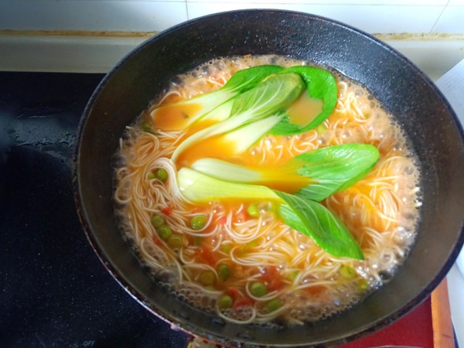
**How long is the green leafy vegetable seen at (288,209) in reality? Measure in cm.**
It comes to about 14.0 centimeters.

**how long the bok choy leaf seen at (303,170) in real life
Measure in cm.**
About 13.3 centimeters, I think.

